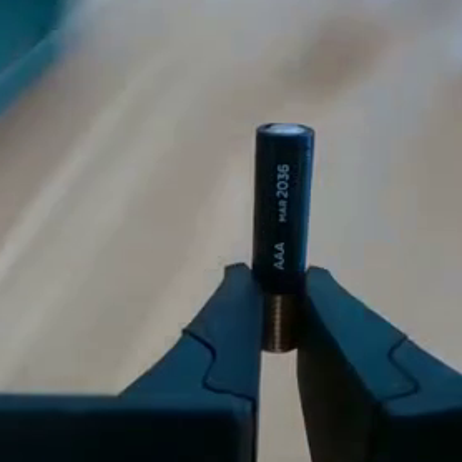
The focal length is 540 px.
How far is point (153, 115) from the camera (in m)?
0.336
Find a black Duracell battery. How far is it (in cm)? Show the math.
Location: (283, 140)
Opposite edges: (275, 350), (285, 124)
Size in the image = sqrt((285 - 275)^2 + (350 - 124)^2) = 226 px
Physical size: about 4.2 cm
Depth = focal length * physical size / size in the image = 540 * 4.2 / 226 = 10.0 cm
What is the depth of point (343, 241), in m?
0.327
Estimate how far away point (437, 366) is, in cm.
6.6
